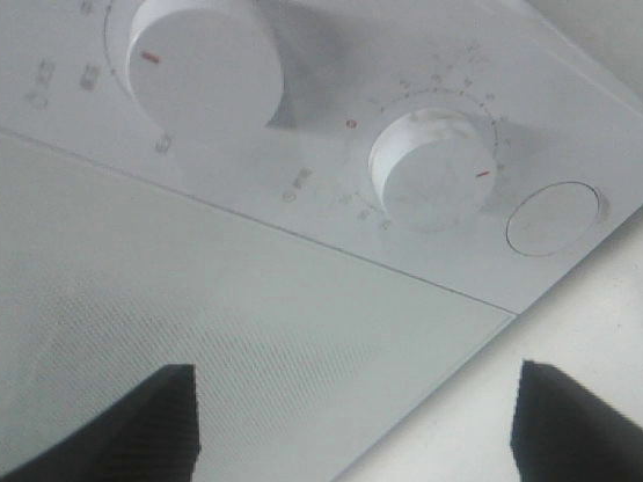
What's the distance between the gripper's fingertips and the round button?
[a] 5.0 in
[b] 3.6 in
a
